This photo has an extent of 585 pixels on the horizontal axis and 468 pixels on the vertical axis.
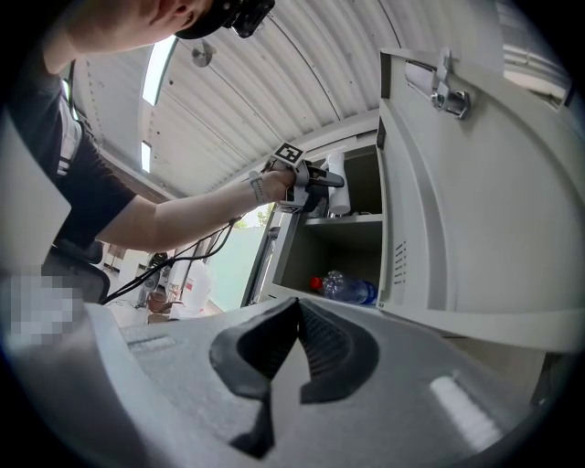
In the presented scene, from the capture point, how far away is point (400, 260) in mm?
173

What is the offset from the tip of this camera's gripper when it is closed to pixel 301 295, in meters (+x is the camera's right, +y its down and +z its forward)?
(0.021, 0.082, 0.168)

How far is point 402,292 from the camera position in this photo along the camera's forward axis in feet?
0.47

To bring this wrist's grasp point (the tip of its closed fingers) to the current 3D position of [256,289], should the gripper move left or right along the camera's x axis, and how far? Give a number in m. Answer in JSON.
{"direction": "left", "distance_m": 0.387}

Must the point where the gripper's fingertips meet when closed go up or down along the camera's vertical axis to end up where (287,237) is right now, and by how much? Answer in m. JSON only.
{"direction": "up", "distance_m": 0.037}

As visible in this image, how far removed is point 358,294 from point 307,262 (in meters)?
0.21

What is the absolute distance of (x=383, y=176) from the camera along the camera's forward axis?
10.90 inches

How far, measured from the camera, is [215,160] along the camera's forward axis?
6.681ft

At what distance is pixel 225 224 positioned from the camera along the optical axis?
0.919 ft

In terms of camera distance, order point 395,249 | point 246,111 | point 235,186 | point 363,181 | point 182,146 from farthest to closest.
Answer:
point 182,146, point 246,111, point 363,181, point 235,186, point 395,249

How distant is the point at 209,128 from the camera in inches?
56.97

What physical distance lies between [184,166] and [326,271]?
3360 millimetres

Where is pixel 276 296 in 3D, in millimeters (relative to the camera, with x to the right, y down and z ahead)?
(-43, 153, 304)

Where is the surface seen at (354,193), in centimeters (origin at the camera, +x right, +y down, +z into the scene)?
(24.8, -15.9, 54.1)

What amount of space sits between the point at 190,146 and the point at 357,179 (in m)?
2.67

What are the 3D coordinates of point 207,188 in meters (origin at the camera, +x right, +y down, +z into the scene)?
(-2.116, -1.031, 2.941)

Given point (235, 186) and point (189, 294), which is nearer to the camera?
point (235, 186)

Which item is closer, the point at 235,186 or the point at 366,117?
the point at 235,186

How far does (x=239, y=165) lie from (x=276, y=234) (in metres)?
1.47

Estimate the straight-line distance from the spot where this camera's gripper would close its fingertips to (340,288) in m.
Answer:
0.21

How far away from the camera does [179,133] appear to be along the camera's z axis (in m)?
1.53

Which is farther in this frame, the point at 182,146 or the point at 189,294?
the point at 182,146

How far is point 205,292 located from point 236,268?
0.67 m

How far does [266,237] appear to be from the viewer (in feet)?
5.03

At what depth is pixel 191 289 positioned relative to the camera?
1.03 m

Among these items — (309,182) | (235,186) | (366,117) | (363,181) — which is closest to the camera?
(235,186)

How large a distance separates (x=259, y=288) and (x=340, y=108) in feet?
6.47
